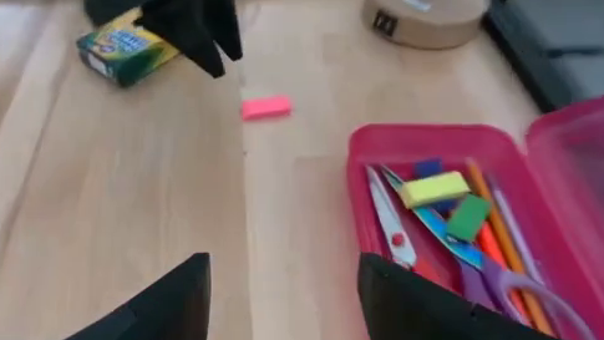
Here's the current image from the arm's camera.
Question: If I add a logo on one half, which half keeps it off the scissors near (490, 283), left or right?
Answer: left

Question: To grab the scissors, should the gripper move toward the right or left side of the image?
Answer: right

